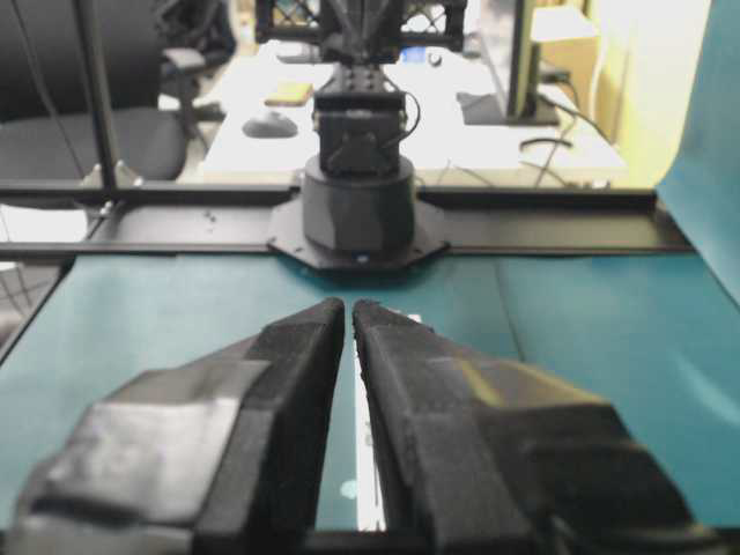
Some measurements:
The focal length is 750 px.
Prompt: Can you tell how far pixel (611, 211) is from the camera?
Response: Roughly 87.8 cm.

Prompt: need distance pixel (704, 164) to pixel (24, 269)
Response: Roughly 69.9 cm.

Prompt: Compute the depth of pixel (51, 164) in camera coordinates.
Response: Roughly 150.0 cm.

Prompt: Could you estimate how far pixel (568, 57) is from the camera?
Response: Roughly 208.7 cm.

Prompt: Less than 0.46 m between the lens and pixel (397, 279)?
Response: No.

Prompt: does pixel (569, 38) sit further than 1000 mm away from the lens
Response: Yes.

